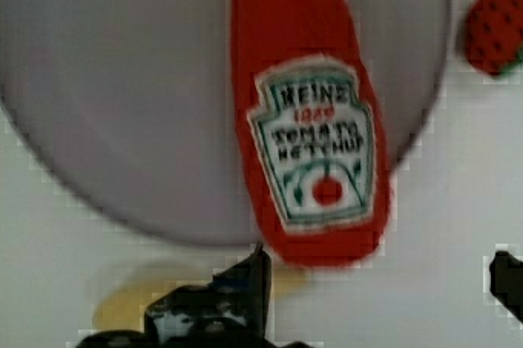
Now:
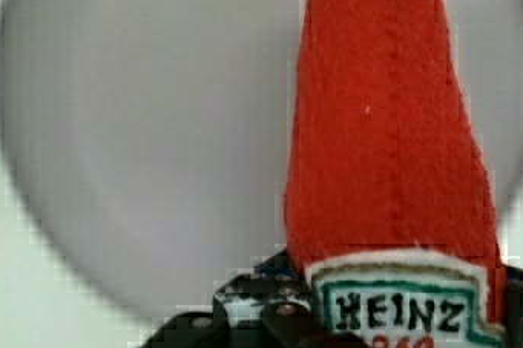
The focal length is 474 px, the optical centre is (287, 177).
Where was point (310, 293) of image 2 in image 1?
on the gripper
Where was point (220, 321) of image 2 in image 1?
on the gripper
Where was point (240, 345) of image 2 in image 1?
on the gripper
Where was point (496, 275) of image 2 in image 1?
moved
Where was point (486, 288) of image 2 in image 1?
moved
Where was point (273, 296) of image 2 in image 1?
on the gripper
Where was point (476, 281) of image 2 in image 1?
moved
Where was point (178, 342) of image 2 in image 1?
on the gripper
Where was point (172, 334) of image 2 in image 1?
on the gripper
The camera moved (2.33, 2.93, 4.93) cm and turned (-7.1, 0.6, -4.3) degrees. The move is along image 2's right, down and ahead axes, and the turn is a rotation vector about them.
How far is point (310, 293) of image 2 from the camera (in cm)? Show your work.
Match in image 1: it moves with the camera, so can't triangulate
Depth by eye: about 12.2 cm
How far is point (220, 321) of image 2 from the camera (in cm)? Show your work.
Match in image 1: it moves with the camera, so can't triangulate
Depth by eye: about 10.5 cm
